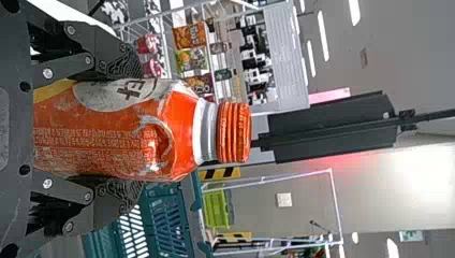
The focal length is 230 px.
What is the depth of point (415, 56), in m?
2.45
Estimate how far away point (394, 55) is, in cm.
284.6
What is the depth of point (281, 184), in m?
2.17
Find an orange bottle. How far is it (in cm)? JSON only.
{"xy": [131, 129], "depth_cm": 12.3}
